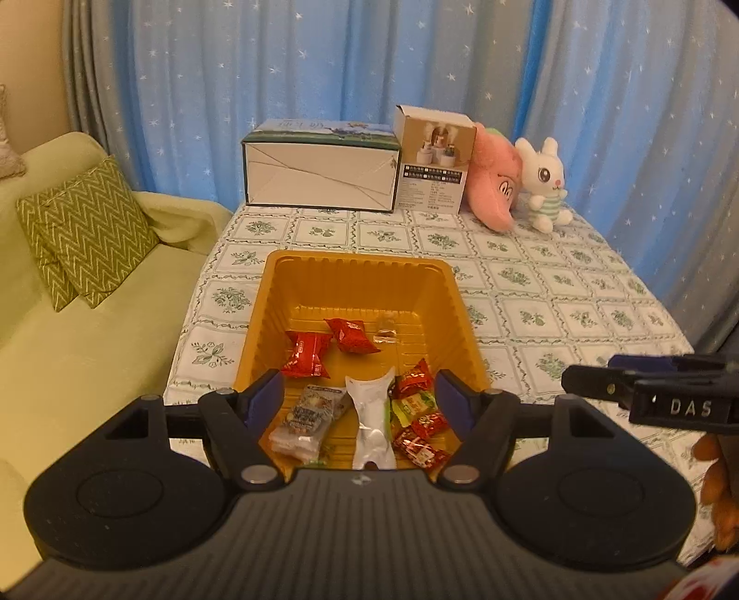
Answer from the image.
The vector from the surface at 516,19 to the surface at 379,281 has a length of 27in.
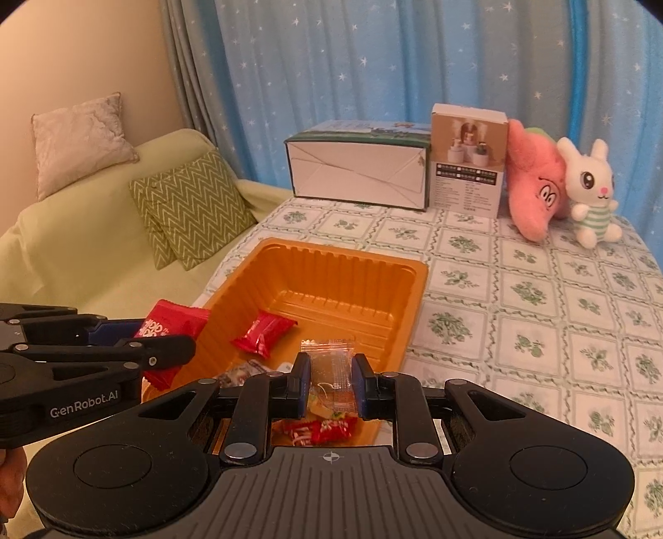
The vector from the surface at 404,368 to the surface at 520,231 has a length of 13in.
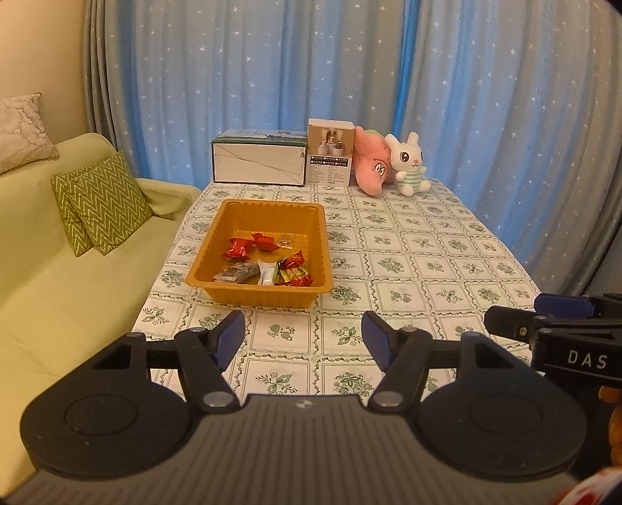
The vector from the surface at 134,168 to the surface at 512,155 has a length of 71in.
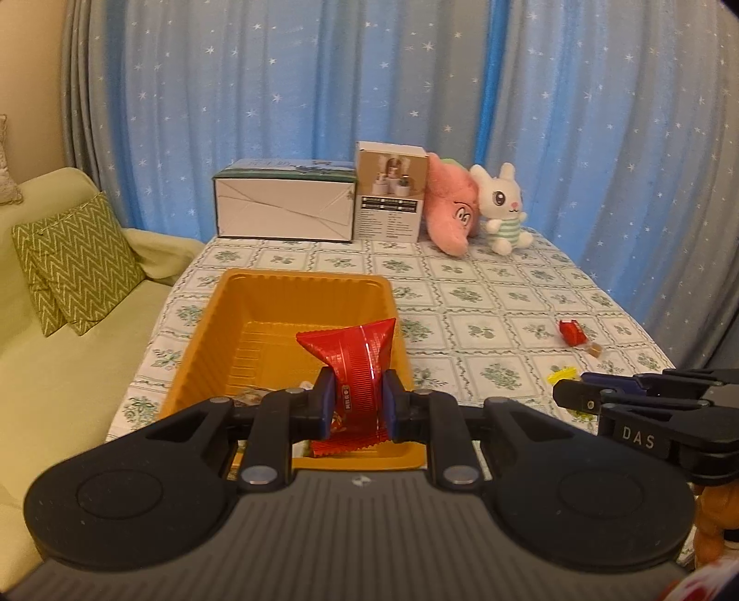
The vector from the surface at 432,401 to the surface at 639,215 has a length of 43in.
